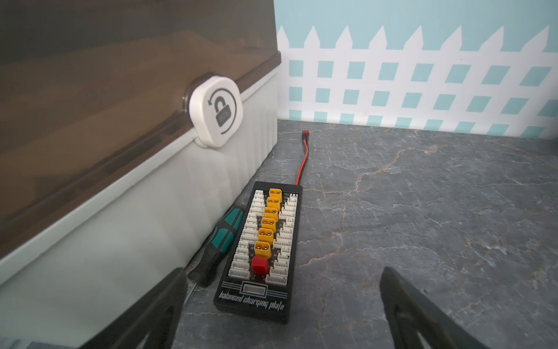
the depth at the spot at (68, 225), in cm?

9.3 centimetres

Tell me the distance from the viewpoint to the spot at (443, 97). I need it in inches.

15.2 inches

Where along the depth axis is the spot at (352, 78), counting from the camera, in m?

0.394 metres

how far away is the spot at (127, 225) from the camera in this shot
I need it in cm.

12.2 centimetres

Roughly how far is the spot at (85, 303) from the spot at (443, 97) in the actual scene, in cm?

55.3 centimetres

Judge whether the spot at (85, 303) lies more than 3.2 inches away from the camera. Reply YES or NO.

YES

